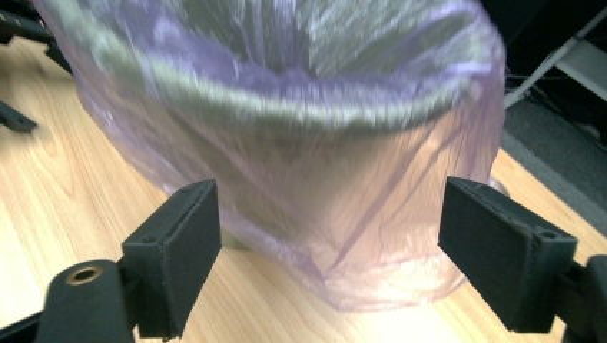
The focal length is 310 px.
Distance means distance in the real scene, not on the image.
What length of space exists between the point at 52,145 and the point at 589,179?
2.031 m

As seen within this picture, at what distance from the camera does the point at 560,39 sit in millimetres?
1518

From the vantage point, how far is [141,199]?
10.94 inches

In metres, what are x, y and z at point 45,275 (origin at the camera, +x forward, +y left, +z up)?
(0.229, 0.191, -0.077)

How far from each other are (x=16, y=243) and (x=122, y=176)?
8.8 centimetres

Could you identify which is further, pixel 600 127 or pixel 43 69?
pixel 600 127

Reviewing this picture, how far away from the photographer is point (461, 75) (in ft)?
0.456

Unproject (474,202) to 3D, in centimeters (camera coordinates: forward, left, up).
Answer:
(8.2, -4.5, -0.8)

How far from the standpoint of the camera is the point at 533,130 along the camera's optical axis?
1622 mm

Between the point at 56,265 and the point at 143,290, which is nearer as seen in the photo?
the point at 143,290

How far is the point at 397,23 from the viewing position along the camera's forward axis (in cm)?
18.6

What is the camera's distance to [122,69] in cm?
10.0

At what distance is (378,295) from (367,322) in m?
0.027

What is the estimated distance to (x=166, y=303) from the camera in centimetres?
6.5

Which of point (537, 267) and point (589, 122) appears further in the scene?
point (589, 122)

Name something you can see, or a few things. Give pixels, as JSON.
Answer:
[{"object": "bag", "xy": [322, 207]}]

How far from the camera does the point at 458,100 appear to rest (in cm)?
13.4

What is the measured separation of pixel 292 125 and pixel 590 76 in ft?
6.423
